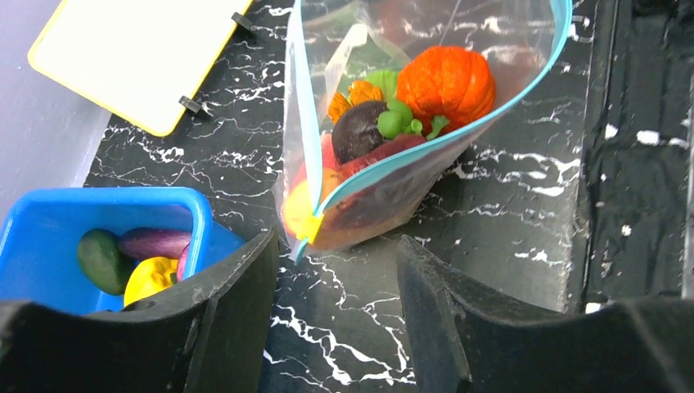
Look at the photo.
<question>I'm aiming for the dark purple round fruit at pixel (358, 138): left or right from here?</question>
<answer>right</answer>
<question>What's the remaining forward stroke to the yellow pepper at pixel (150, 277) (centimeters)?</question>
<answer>approximately 10.0 centimeters</answer>
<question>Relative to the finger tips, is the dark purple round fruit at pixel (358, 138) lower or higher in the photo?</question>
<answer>higher</answer>
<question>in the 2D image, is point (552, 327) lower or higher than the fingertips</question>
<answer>lower</answer>
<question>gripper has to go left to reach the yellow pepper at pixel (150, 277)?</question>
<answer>yes</answer>
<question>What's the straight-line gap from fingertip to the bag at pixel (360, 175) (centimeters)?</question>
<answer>approximately 3.2 centimeters</answer>
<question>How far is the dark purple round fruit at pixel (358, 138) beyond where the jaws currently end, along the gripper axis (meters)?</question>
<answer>approximately 0.118 meters</answer>
